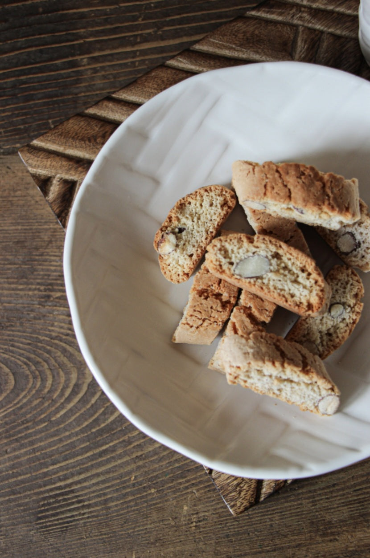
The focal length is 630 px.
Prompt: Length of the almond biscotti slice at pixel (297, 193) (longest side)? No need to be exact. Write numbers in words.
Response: Three inches

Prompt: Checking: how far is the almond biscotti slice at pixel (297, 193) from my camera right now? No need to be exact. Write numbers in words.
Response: Fourteen inches

